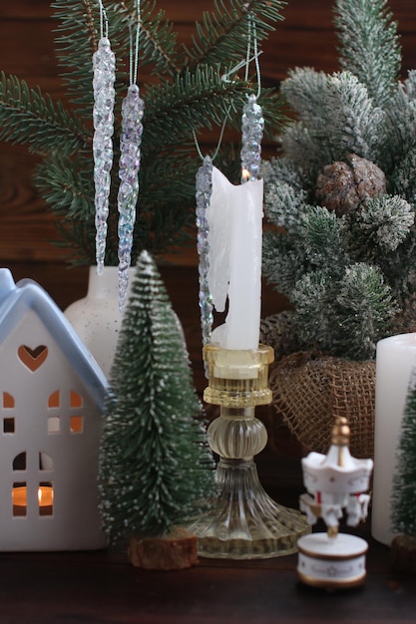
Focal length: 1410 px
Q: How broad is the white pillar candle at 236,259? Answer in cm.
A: 2.8 centimeters
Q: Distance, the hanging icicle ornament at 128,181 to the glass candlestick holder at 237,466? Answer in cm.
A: 17.3 centimeters
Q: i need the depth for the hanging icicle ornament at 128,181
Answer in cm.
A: 80.6 centimeters
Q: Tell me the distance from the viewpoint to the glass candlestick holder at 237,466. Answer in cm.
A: 79.1 centimeters
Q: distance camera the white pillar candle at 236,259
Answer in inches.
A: 30.2 inches
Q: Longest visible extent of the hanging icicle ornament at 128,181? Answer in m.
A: 0.128 meters
